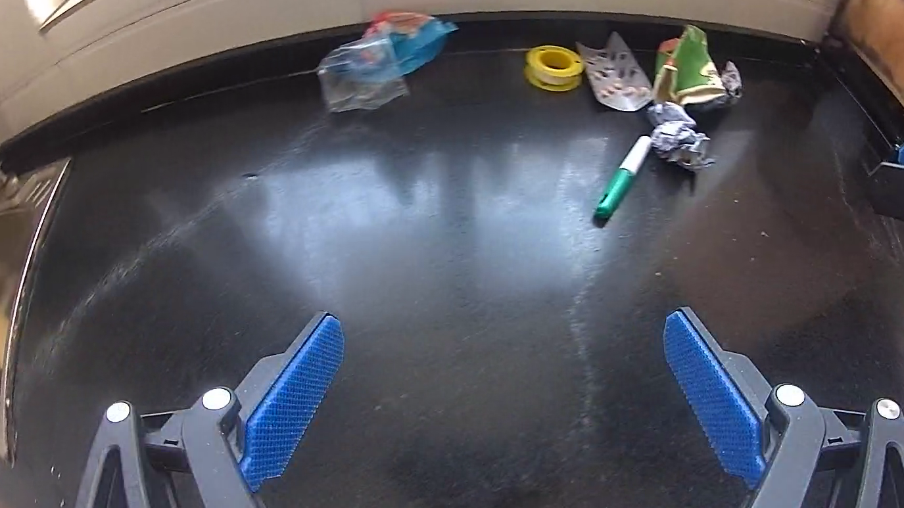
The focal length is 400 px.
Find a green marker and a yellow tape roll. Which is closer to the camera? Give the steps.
Green marker: at (622, 184), depth: about 30.0 cm
Yellow tape roll: at (551, 66), depth: about 40.1 cm
Compare the depths: 30.0 < 40.1
Closer to the camera: green marker
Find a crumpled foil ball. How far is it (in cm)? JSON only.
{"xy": [678, 143], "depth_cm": 31.5}
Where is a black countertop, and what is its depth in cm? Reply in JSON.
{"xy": [432, 247], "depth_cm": 27.3}
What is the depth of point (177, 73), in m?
0.337
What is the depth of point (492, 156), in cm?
32.6
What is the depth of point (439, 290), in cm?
25.3
